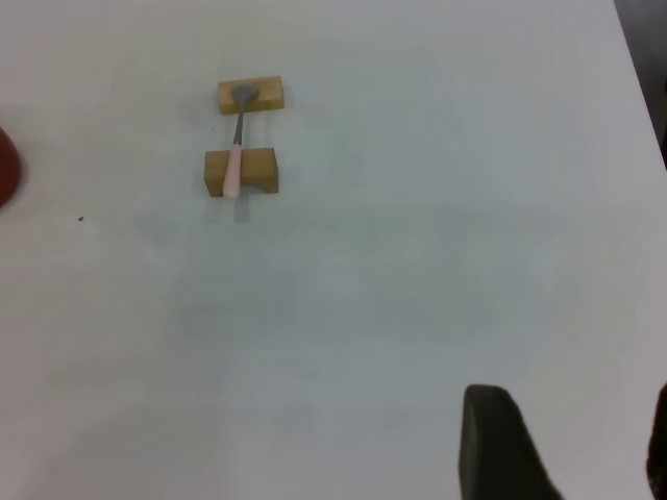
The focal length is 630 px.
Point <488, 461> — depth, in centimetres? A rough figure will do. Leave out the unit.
9
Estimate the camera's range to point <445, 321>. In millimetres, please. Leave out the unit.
536
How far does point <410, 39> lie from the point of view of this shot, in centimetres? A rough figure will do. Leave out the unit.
71
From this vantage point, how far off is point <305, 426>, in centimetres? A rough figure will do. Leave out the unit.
49
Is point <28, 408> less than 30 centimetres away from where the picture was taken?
No
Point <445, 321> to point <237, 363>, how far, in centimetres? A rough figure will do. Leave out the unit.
18
